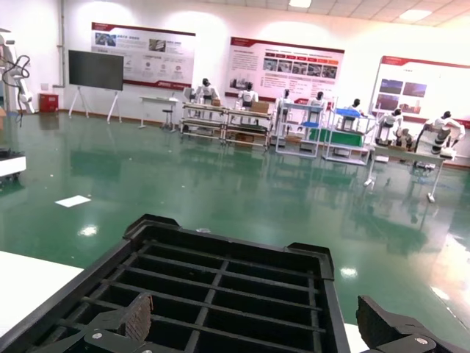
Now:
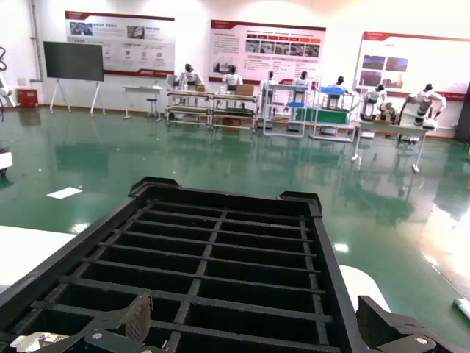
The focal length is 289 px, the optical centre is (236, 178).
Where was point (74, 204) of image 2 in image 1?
[82, 212]
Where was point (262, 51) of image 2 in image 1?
[279, 69]
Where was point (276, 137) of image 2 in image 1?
[288, 155]
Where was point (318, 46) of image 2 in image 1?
[335, 68]
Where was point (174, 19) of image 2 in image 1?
[195, 34]
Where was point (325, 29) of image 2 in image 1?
[344, 52]
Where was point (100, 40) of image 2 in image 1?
[122, 51]
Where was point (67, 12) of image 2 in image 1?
[93, 24]
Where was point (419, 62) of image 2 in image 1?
[439, 88]
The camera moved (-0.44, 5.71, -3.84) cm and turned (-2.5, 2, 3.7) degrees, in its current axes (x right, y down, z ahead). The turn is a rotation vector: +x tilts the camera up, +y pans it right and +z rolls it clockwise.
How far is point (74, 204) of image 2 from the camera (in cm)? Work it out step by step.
Match in image 1: (82, 212)
Lens distortion: small
With the camera's turn undone = (82, 212) rotated by (2.5, -2, -3.7) degrees = (72, 210)
Parallax in y = 210 - 204 = 6 px, too small to triangulate
Depth by eye ≈ 235.9 cm
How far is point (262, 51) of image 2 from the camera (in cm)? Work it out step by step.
Match in image 1: (279, 69)
Lens distortion: small
With the camera's turn undone = (279, 69) rotated by (2.5, -2, -3.7) degrees = (262, 53)
Parallax in y = 53 - 51 = 2 px, too small to triangulate
Depth by eye ≈ 587.5 cm
